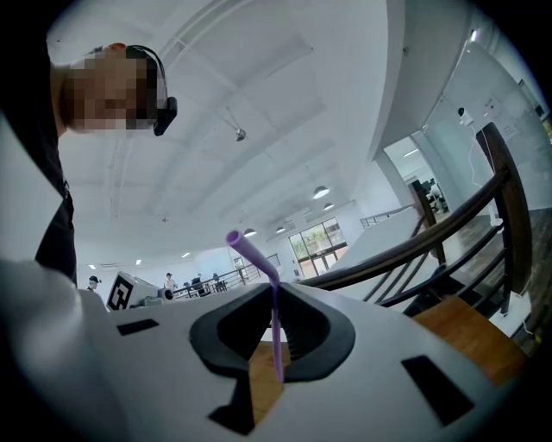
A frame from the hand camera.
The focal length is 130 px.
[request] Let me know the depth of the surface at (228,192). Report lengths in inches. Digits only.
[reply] 173.4
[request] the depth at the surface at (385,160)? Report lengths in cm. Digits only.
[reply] 227.0
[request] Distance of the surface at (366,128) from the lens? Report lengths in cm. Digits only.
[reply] 156.4
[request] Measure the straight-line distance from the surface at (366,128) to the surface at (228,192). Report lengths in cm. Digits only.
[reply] 423.1
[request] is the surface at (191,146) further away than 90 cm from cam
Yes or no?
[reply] Yes
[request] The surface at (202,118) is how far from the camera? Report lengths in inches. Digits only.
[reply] 70.8
